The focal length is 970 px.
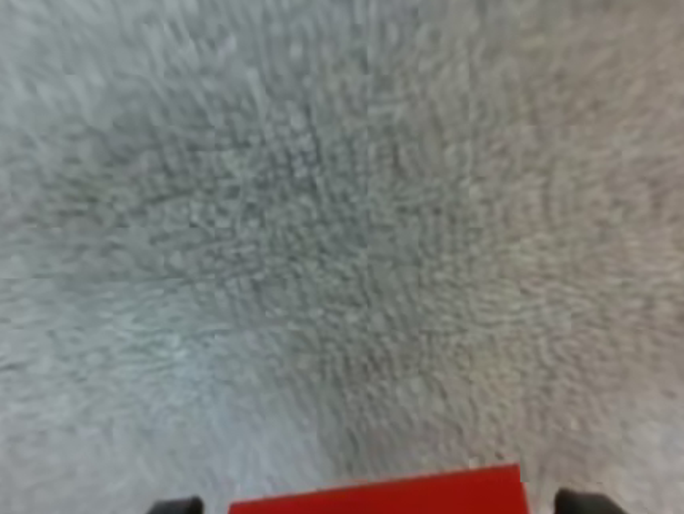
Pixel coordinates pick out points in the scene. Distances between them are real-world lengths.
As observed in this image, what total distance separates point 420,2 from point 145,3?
3.7 cm

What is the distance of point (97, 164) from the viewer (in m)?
0.143

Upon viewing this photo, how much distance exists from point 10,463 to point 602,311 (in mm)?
101

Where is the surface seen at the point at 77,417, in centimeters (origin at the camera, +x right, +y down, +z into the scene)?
(-4.4, 2.7, 15.9)

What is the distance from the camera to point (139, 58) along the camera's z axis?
0.137 m

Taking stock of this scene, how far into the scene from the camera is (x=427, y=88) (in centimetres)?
14.0

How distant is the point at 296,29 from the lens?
0.446 feet

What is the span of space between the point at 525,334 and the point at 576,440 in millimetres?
22

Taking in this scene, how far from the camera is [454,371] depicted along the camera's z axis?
15.7cm

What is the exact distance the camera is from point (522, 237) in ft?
0.489

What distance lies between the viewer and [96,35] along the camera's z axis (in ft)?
0.445

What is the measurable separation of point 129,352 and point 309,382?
0.029 m

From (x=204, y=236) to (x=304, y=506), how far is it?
47mm

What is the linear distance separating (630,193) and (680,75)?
0.059 feet

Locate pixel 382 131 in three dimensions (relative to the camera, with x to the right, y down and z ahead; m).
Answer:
(0.006, -0.018, 0.142)

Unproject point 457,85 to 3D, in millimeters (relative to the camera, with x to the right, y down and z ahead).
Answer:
(16, -24, 140)

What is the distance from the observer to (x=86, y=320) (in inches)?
6.00

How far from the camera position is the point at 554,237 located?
14.9 cm
